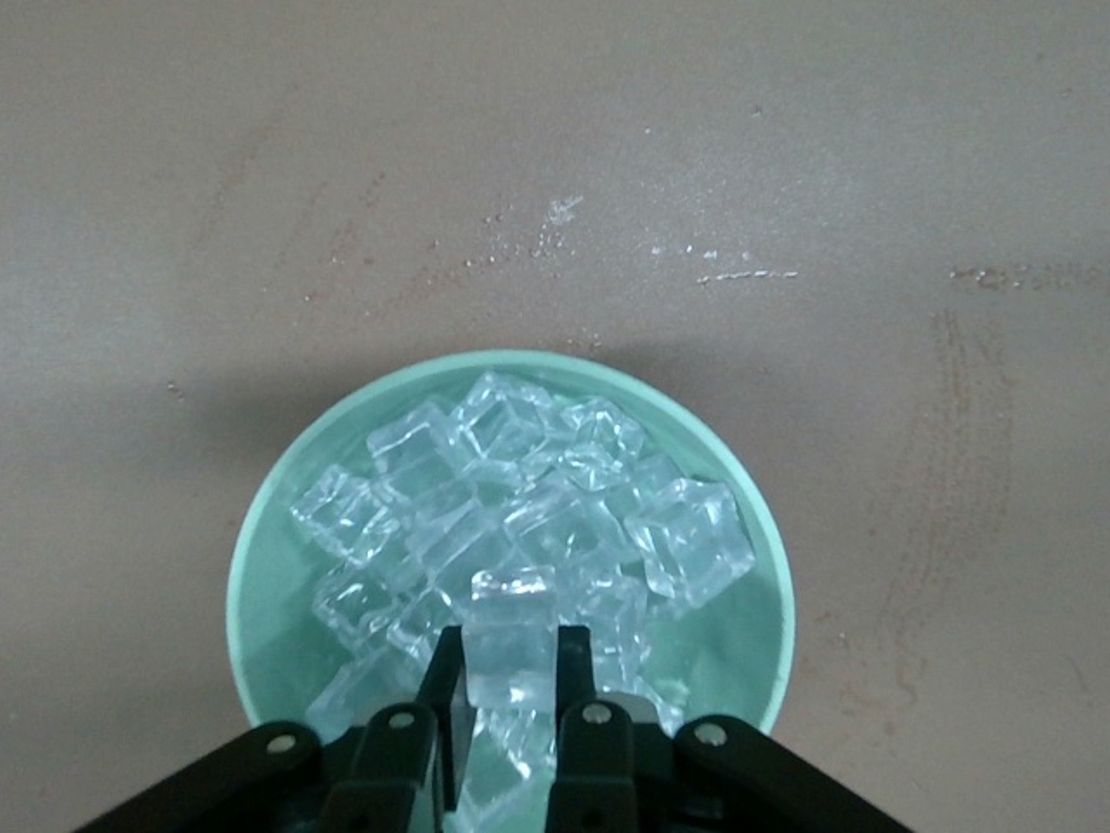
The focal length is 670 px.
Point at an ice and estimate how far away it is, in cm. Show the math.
Pixel: (687, 533)
Opposite edges: (666, 489), (715, 596)
Size in pixels = sqrt((715 - 666)^2 + (596 - 489)^2) = 118 px
True size ≈ 2.9 cm
Depth = focal length * true size / size in pixels = 670 * 2.9 / 118 = 16.5 cm
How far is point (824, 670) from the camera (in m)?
0.216
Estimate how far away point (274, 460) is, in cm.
20.8
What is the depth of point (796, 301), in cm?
19.9
